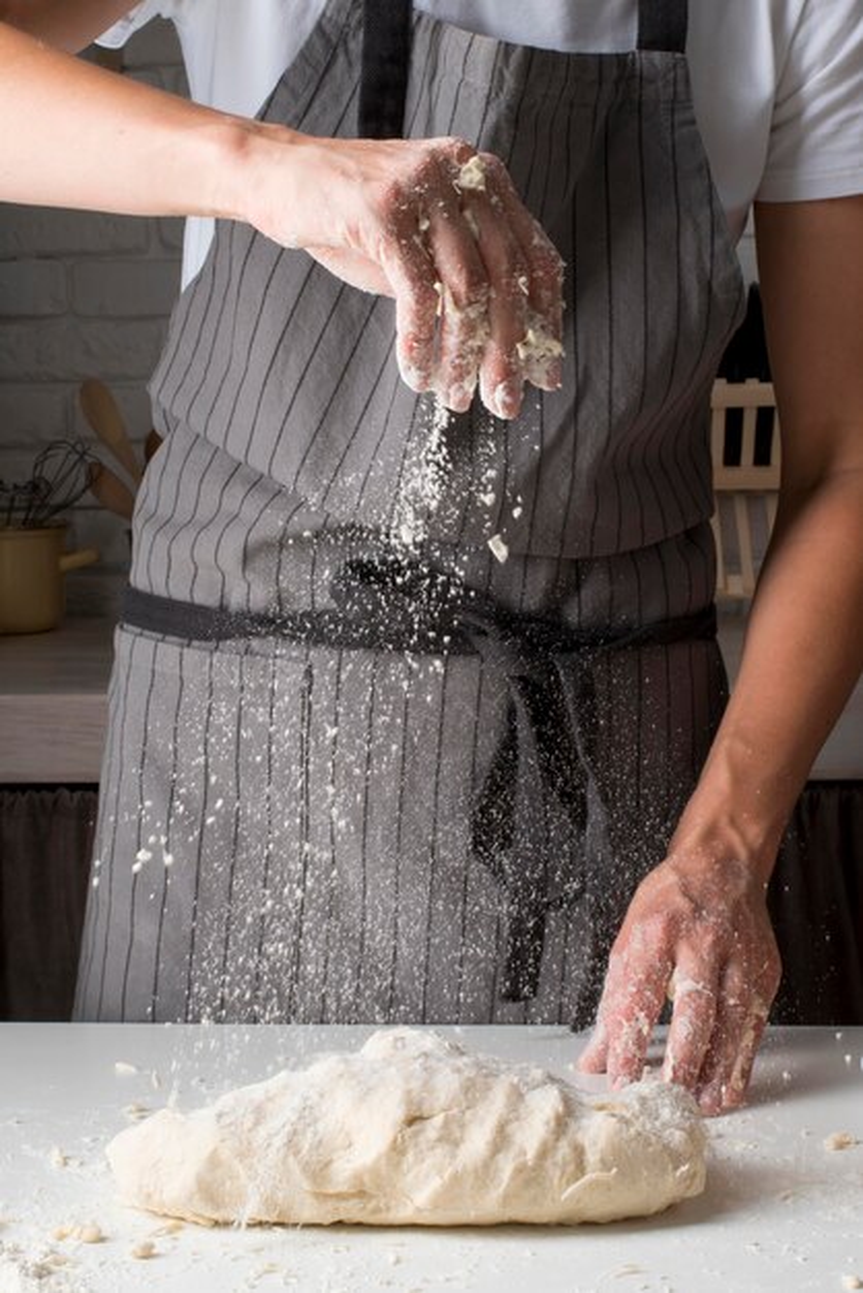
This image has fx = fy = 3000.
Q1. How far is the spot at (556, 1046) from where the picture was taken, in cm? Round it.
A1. The spot at (556, 1046) sits about 188 cm away.

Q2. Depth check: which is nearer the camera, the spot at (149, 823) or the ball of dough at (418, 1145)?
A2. The ball of dough at (418, 1145) is in front.

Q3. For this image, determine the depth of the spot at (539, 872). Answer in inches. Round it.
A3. Depth: 79 in.

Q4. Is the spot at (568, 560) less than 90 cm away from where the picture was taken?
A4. No

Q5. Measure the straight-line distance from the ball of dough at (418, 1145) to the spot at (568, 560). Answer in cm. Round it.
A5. Looks like 53 cm.

